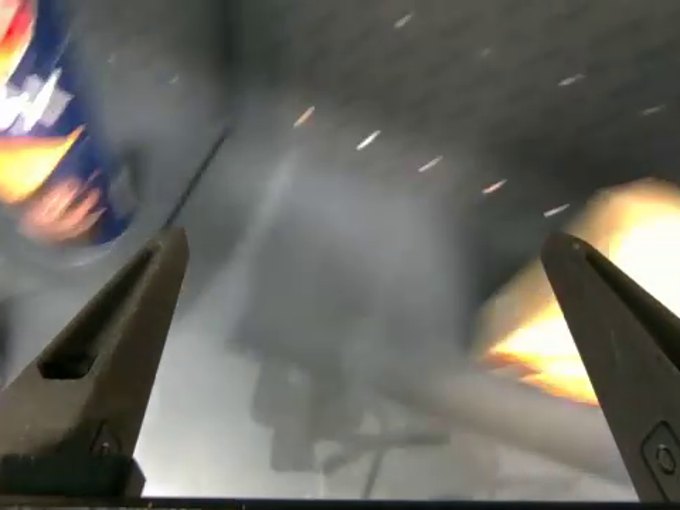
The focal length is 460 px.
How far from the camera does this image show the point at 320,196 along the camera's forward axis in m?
0.356

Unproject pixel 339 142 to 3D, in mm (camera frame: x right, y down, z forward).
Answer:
(-1, -83, 341)

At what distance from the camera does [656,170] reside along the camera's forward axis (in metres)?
0.271

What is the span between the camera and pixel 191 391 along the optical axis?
0.920ft

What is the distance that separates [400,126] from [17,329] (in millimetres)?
274

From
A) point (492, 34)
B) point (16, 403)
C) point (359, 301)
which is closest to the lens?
point (16, 403)

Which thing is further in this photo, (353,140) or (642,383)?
(353,140)

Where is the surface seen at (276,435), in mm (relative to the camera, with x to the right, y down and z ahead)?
(-38, 108, 276)

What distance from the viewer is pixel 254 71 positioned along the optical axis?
1.017 feet

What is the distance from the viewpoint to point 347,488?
0.882ft

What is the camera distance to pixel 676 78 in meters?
0.227

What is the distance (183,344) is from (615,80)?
0.287 metres

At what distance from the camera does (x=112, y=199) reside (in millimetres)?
279

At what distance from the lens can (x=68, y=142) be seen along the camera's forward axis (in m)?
0.215

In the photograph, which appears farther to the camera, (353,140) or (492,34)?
(353,140)

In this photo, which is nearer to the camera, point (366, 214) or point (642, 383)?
point (642, 383)

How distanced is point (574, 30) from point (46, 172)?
264 millimetres

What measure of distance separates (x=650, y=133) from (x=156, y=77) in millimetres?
318

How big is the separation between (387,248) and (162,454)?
201 mm

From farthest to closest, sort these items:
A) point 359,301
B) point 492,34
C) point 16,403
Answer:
point 359,301 → point 492,34 → point 16,403

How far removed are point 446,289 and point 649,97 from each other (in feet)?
0.556

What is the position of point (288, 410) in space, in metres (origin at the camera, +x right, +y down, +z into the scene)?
(-0.032, 0.096, 0.285)

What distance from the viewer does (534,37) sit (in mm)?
230
